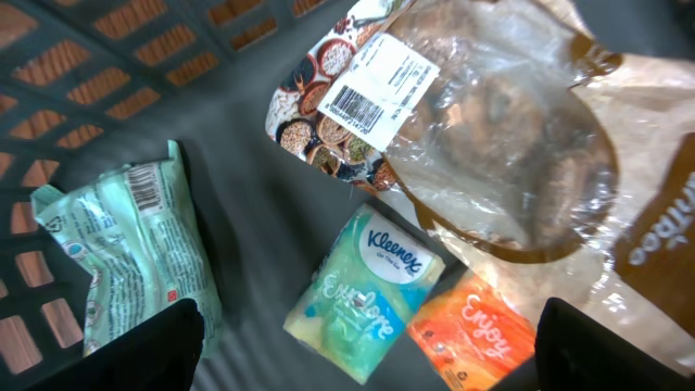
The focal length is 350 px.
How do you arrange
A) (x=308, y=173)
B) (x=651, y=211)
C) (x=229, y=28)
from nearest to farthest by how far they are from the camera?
1. (x=651, y=211)
2. (x=229, y=28)
3. (x=308, y=173)

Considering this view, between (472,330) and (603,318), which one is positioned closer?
(603,318)

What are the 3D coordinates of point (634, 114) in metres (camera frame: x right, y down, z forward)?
(0.121, -0.035, 0.148)

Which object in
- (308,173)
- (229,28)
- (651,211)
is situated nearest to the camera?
(651,211)

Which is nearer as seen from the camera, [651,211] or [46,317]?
[651,211]

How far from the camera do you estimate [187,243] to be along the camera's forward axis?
182mm

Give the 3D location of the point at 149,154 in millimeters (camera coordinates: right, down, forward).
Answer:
(-115, -24, 202)

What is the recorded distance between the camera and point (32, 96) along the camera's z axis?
145 millimetres

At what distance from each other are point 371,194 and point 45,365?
0.583 ft

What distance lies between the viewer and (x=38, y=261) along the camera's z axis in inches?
7.31

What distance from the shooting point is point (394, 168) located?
17.1 cm

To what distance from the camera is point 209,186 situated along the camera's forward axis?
0.657 ft

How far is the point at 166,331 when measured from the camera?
0.253ft

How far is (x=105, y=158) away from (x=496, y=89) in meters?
0.213

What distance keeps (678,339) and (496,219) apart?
0.084 meters

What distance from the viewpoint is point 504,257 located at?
0.164m

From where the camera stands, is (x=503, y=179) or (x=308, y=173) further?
(x=308, y=173)

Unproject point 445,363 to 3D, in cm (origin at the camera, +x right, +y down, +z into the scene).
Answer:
(4.8, 8.3, 17.4)

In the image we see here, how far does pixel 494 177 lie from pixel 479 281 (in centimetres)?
5.2

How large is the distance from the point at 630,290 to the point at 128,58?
0.235 meters

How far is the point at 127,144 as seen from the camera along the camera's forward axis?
0.656 ft

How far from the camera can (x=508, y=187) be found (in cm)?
16.0

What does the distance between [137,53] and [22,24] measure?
40 mm
